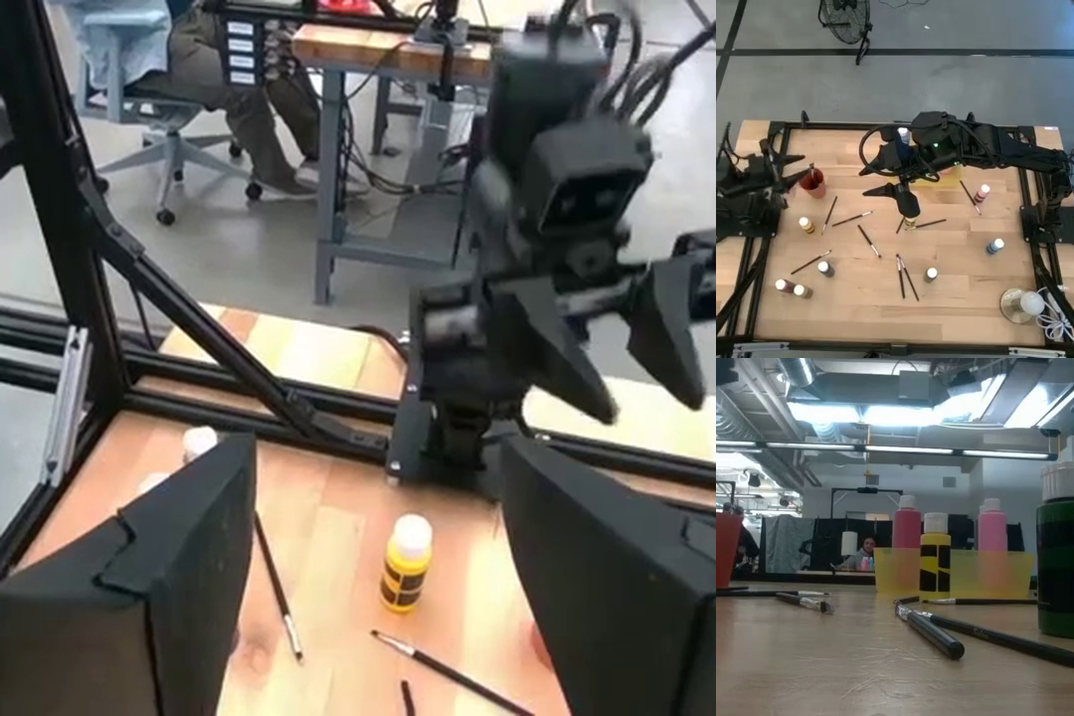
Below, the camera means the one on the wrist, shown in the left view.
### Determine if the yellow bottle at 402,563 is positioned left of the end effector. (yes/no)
No.

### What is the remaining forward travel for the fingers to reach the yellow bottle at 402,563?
About 11.8 inches.

